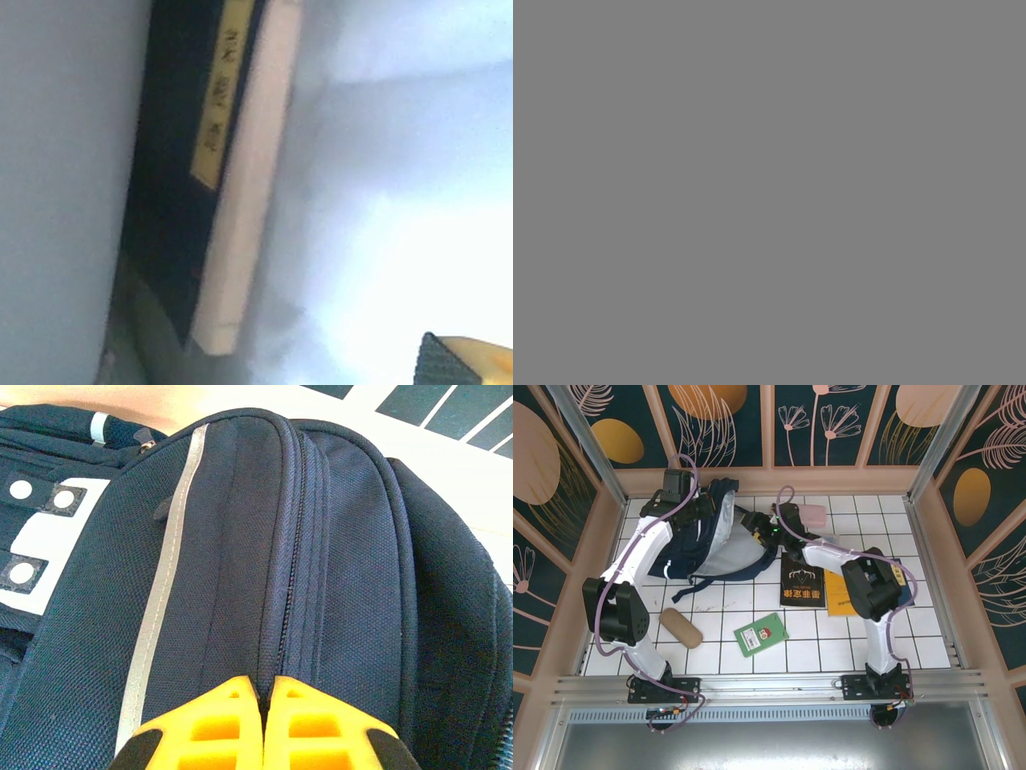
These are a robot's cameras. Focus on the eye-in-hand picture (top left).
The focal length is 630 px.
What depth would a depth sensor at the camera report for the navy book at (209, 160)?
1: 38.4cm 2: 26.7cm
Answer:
2
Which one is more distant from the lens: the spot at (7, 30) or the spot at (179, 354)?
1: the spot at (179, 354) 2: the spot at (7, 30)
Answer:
1
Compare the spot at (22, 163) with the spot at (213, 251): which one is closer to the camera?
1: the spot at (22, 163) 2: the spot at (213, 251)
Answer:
1
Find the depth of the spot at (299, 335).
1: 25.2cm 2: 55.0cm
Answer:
1
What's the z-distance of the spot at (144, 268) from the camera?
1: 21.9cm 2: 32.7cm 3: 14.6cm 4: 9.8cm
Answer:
2
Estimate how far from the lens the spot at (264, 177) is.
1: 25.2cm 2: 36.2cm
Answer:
1
